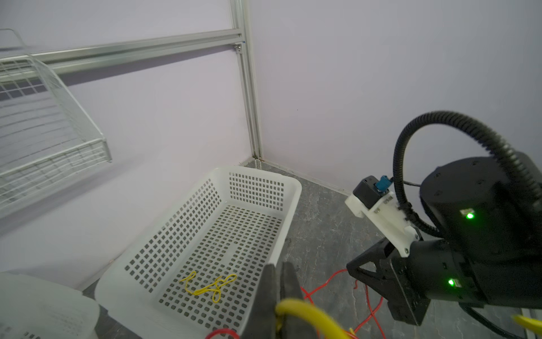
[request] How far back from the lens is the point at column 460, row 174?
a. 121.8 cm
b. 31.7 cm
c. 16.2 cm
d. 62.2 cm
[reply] c
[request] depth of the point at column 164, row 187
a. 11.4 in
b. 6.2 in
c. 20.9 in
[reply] c
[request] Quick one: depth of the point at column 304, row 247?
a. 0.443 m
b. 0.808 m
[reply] a
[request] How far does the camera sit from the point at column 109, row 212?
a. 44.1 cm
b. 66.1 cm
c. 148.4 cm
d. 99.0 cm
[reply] a
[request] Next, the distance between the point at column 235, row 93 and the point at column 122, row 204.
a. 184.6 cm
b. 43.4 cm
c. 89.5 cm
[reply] b
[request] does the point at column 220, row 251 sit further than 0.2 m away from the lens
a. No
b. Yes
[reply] b
